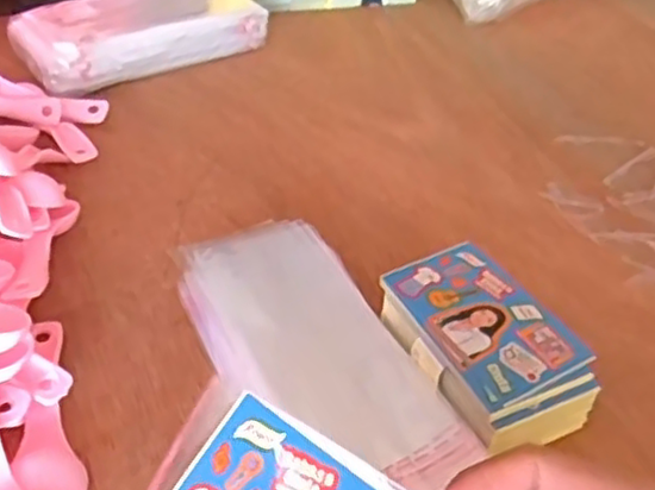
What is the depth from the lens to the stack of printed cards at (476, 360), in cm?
38.4
